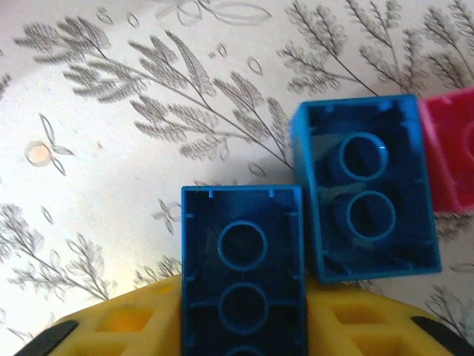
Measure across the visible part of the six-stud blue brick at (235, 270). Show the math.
Physical size ≈ 3.1 cm
Edge pixels: (183, 271), (304, 270)
Apparent size = √((304 - 183)² + (271 - 270)²) = 121 px
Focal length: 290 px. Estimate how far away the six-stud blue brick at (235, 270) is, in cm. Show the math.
Distance = focal length · physical size / apparent size = 290 · 3.1 / 121 = 7.4 cm
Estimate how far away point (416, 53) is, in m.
0.103
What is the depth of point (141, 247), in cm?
9.6
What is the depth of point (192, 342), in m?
0.074
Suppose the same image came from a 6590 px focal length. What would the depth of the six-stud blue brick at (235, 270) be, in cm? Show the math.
Distance = focal length · physical size / apparent size = 6590 · 3.1 / 121 = 168.8 cm
